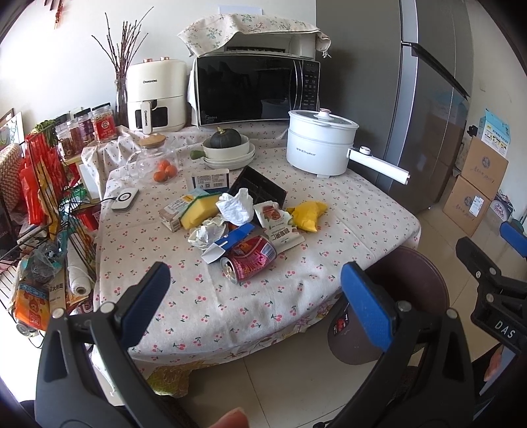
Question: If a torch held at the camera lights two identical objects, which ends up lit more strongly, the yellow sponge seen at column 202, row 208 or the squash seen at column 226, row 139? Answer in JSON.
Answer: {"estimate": "the yellow sponge"}

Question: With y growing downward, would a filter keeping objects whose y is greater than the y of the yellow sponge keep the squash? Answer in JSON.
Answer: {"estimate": "no"}

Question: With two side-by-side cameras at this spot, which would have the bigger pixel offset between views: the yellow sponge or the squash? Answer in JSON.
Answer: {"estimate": "the yellow sponge"}

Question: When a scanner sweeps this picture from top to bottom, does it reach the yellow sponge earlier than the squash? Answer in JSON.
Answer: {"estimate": "no"}

